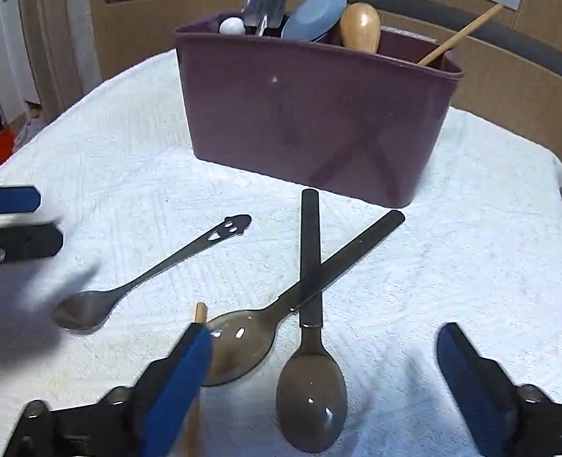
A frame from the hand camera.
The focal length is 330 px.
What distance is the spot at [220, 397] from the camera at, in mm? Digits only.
139
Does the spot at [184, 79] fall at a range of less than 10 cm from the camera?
no
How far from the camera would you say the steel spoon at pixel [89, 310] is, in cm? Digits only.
17
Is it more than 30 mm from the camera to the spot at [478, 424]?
yes
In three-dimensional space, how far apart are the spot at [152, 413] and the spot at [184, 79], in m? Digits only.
0.21
